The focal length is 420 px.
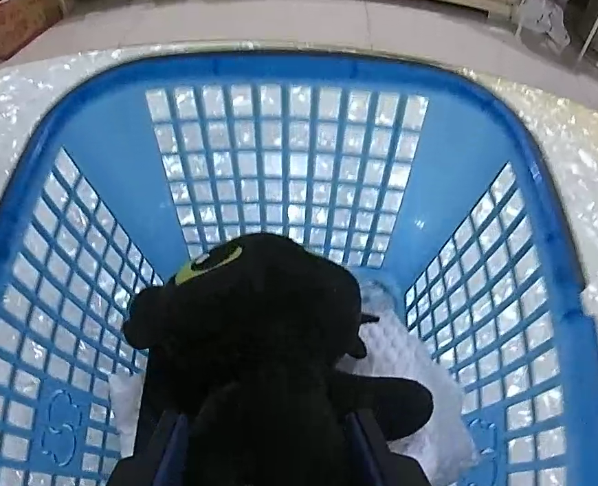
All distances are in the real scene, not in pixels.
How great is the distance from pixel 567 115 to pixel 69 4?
1.673m

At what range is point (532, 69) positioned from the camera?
3.790ft

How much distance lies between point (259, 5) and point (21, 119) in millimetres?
1156

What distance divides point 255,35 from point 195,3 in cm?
33.2

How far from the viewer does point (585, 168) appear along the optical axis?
0.946 ft

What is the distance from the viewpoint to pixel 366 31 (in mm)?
1155

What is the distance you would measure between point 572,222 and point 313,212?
19.9cm

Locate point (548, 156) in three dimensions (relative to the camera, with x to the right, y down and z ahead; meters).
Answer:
(0.198, -0.076, 0.289)

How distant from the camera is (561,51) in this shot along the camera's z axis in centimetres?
127.1

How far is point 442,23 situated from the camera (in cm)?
123.5

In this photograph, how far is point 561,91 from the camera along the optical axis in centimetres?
111.2

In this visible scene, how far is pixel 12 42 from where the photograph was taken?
3.669ft

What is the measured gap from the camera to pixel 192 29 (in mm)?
1146

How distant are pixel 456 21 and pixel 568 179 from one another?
1266 millimetres

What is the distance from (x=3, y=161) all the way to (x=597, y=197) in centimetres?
46.6

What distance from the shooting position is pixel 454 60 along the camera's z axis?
111.7cm

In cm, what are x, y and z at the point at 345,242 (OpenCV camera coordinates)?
(2.2, -0.1, 20.4)

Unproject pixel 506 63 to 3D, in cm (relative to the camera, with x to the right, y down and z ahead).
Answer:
(65.8, -59.4, 114.6)
